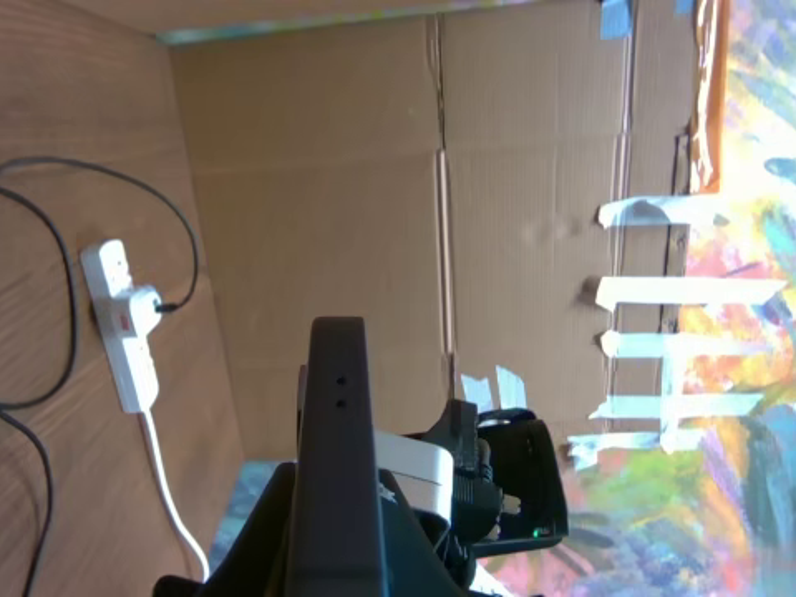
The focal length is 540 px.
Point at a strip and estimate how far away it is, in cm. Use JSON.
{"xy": [624, 289], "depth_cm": 97.5}
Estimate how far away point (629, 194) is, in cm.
91.9
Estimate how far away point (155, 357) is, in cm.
74.8
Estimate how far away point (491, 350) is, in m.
1.027
